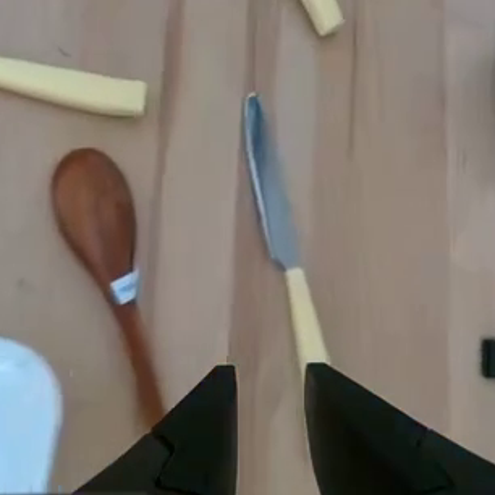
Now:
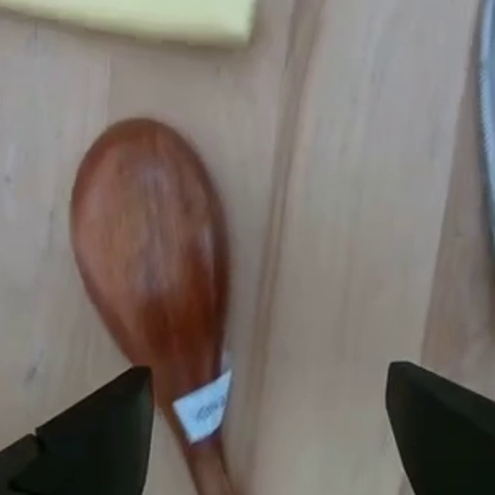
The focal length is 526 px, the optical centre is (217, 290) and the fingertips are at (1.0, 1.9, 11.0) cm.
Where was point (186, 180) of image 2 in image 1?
[114, 176]
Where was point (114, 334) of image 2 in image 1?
[75, 251]
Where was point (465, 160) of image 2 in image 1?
[242, 168]
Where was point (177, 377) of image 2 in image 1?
[111, 270]
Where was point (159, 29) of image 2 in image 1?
[97, 107]
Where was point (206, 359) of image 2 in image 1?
[126, 260]
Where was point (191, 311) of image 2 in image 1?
[119, 236]
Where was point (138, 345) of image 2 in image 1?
[90, 256]
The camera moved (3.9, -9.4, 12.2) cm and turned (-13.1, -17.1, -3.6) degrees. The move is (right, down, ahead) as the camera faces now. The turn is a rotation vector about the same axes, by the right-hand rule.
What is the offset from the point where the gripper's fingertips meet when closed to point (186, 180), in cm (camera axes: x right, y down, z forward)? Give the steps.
In image 1: (114, 176)
Lens distortion: small
Corrected for the turn = (114, 176) rotated by (13.1, 17.1, 3.6) degrees = (283, 41)
Disparity in y = 41 - 180 = -139 px
Pixels from centre = 41 - 290 = -249 px
Depth = (focal length * move down - pixels from centre * move ahead) / disparity = (526 * (-9.4) - (-249) * 12.2) / (-139) = (-4944.4 - (-3037.8)) / (-139) = -1906.6 / (-139) = 13.7 cm
Right of the camera = (x - centre x) * depth / focal length = (186 - 217) * 13.7 / 526 = -0.8 cm
Down from the camera = (y - centre y) * depth / focal length = (180 - 290) * 13.7 / 526 = -2.9 cm
Offset = (right, down, depth) - fingertips = (-0.8, -2.9, 13.7) - (1.0, 1.9, 11.0) = (-1.8, -4.8, 2.7) cm
Between the fingers? no
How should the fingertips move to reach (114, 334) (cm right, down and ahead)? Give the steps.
In image 1: (75, 251)
Lens distortion: small
Corrected for the turn = (75, 251) rotated by (13.1, 17.1, 3.6) degrees = (240, 124)
Disparity in y = 124 - 334 = -210 px
Pixels from centre = 124 - 290 = -166 px
Depth = (focal length * move down - pixels from centre * move ahead) / disparity = (526 * (-9.4) - (-166) * 12.2) / (-210) = (-4944.4 - (-2025.2)) / (-210) = -2919.2 / (-210) = 13.9 cm
Right of the camera = (x - centre x) * depth / focal length = (114 - 217) * 13.9 / 526 = -2.7 cm
Down from the camera = (y - centre y) * depth / focal length = (334 - 290) * 13.9 / 526 = 1.2 cm
Offset = (right, down, depth) - fingertips = (-2.7, 1.2, 13.9) - (1.0, 1.9, 11.0) = (-3.7, -0.7, 2.9) cm
Between the fingers? no
